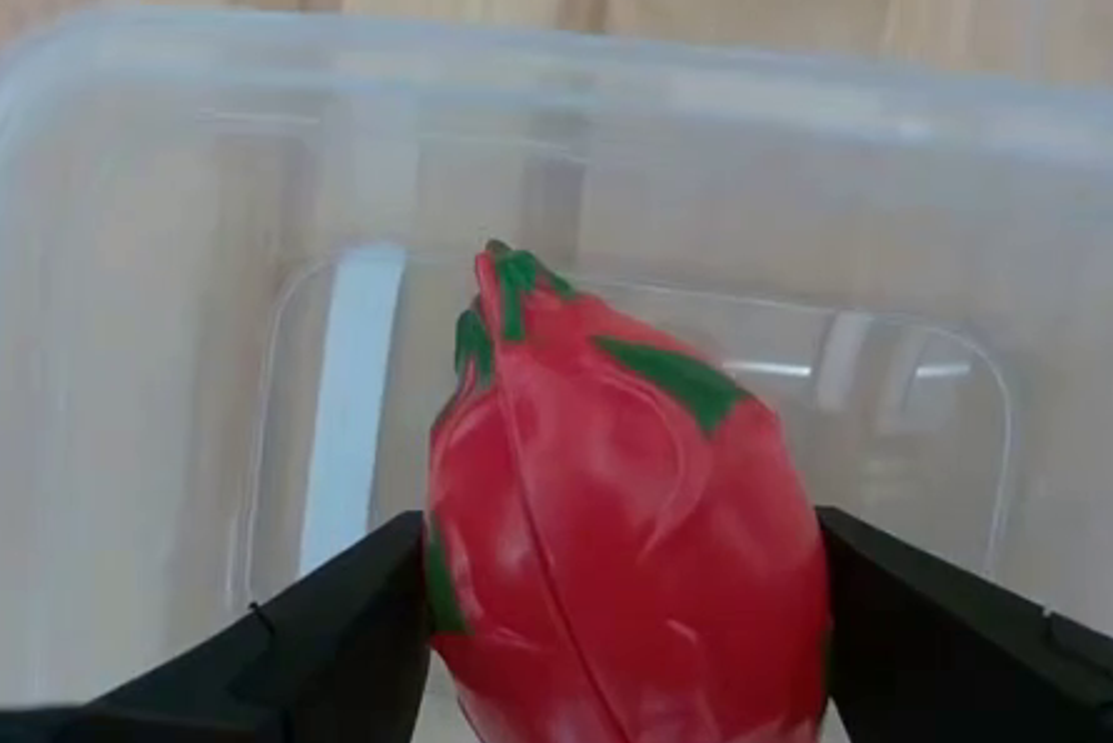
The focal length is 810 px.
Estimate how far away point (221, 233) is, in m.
0.149
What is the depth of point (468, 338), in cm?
9.5
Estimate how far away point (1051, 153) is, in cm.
13.2
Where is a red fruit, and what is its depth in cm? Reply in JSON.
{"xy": [626, 551], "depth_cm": 7.7}
